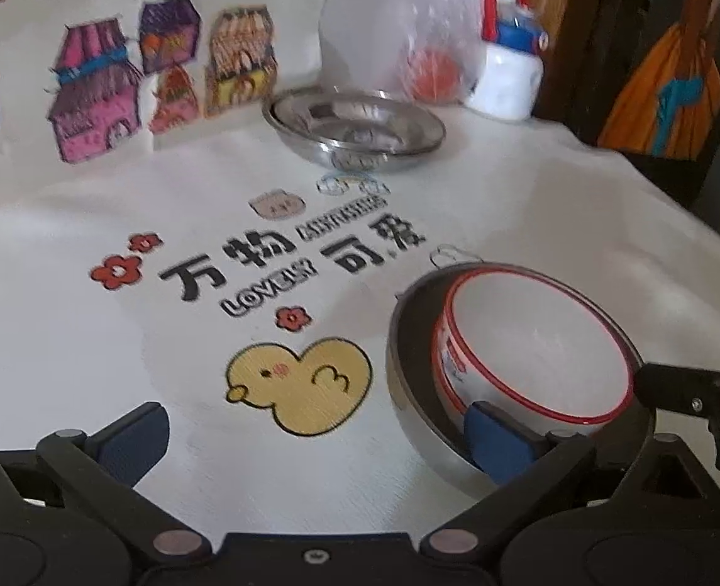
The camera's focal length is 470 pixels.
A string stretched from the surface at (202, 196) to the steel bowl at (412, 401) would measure 9.3 inches.
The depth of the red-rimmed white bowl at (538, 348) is 7.1 inches.
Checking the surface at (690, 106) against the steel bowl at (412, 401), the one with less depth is the steel bowl at (412, 401).
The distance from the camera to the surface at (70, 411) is 7.0 inches.
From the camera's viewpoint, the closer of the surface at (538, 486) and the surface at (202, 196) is the surface at (538, 486).
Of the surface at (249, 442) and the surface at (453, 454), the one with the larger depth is the surface at (249, 442).
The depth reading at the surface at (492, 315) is 7.4 inches.
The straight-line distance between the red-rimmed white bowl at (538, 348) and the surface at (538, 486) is 4.4 inches.
